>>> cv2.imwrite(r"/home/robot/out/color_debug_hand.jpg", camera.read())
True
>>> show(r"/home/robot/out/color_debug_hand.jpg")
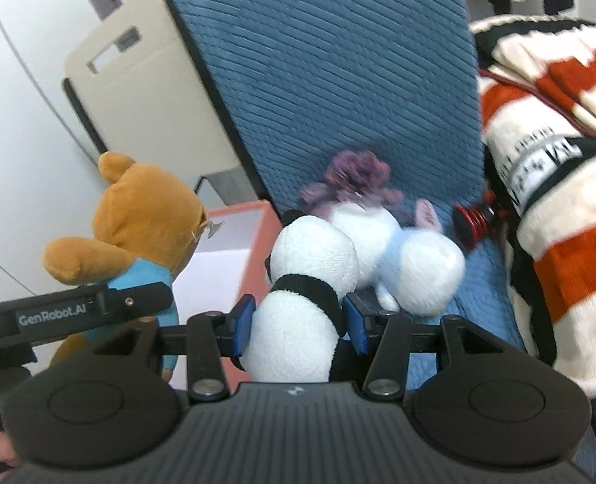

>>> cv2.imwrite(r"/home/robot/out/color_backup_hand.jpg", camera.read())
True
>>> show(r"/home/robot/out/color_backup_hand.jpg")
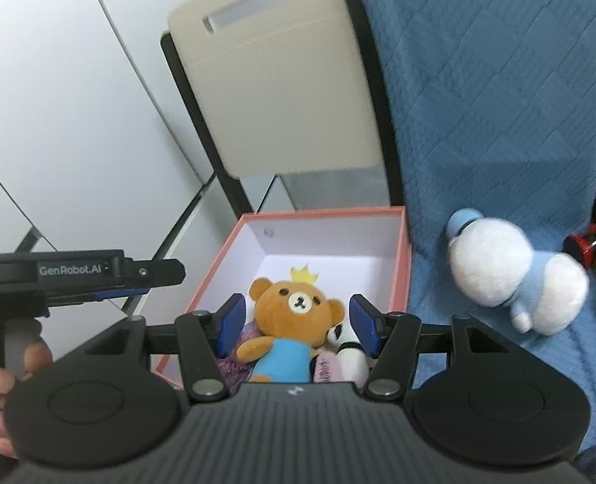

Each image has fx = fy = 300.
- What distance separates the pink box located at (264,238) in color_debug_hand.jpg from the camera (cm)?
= 46.1
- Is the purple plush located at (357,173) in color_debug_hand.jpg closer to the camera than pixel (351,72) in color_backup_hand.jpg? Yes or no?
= no
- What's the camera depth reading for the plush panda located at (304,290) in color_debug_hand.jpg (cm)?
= 12.6
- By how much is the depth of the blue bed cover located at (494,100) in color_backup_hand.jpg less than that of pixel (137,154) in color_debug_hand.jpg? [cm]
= 19.9
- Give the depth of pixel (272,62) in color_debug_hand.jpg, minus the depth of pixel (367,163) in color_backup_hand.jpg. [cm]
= -8.2
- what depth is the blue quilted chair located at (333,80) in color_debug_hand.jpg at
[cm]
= 34.9
